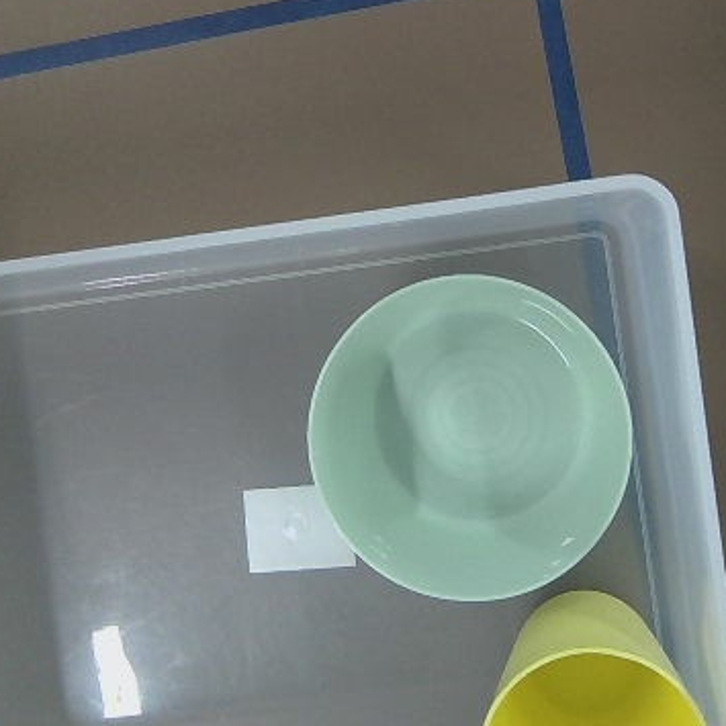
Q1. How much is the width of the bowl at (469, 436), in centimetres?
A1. 12.7 cm.

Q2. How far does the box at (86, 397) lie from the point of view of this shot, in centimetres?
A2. 40.1 cm.

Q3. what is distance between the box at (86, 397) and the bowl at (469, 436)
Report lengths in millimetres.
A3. 162 mm.

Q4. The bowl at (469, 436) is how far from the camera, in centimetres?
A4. 38.8 cm.

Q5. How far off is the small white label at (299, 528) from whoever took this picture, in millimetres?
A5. 397 mm.

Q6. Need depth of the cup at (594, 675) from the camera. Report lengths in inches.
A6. 14.6 in.

